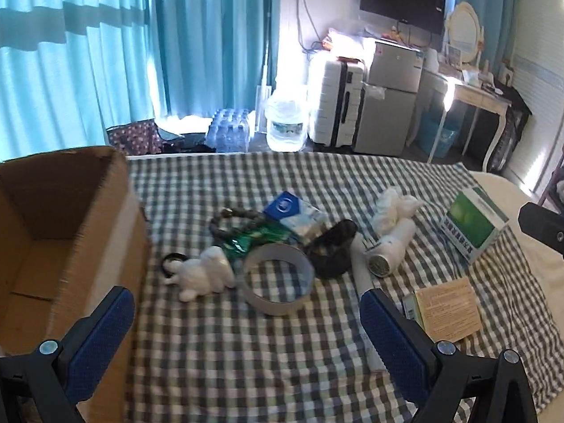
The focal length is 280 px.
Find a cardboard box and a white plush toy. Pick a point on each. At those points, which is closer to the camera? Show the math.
Cardboard box: pixel (43, 236), depth ≈ 33.3 cm
White plush toy: pixel (203, 275), depth ≈ 28.9 cm
Compare the depths: 28.9 < 33.3
Closer to the camera: white plush toy
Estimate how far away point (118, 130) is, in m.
1.44
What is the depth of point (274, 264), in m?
0.33
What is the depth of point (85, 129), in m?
1.07
